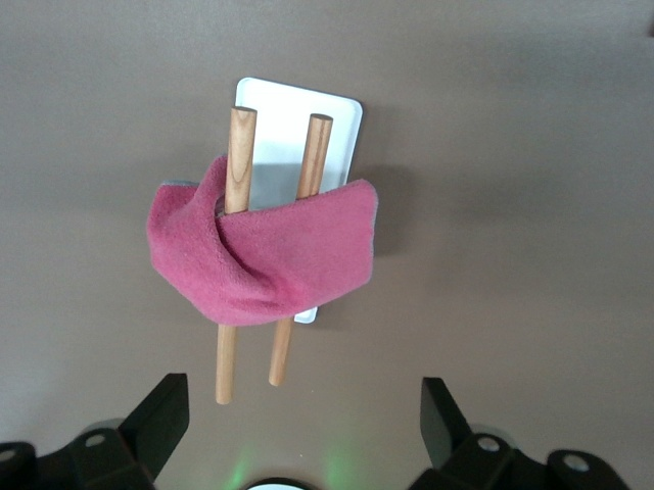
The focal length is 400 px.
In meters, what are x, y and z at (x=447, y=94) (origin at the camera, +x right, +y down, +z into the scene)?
(0.096, -0.127, 0.323)

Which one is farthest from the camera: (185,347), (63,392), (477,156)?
(63,392)

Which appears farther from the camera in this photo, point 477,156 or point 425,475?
point 477,156

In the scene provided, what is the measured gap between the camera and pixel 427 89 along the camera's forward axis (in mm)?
322

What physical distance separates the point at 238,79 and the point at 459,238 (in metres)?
0.25

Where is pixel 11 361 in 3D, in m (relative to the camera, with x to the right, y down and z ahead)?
(-0.417, 0.147, 0.514)

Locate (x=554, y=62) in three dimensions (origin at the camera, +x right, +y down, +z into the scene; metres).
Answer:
(0.175, -0.146, 0.307)

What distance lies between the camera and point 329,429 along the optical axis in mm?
535

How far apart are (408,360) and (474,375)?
3.22 inches

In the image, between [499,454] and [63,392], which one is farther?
[63,392]

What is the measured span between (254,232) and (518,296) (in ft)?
0.98

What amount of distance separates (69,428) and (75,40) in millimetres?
533

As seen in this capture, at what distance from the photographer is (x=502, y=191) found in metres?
0.36

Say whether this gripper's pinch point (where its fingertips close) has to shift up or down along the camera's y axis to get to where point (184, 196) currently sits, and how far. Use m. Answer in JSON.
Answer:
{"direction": "up", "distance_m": 0.101}

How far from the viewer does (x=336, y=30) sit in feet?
1.00

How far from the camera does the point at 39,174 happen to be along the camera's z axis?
383 millimetres

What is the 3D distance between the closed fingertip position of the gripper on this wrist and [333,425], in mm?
405

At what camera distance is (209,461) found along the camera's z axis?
23.31 inches

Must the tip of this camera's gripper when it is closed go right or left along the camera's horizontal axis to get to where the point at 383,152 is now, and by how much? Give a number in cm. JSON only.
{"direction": "right", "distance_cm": 5.8}

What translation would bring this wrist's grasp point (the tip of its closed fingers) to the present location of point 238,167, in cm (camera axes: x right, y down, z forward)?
(-4.4, -11.1, 7.0)

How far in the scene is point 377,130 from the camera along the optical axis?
341 mm

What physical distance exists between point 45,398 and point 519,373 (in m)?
0.63

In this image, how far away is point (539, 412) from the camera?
19.34 inches

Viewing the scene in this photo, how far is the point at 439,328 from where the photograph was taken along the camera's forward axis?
17.27 inches

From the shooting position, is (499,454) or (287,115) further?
(287,115)

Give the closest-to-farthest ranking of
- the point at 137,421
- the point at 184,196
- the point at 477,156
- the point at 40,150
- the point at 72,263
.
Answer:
the point at 137,421, the point at 184,196, the point at 477,156, the point at 40,150, the point at 72,263

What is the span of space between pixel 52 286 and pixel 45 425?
0.884 feet
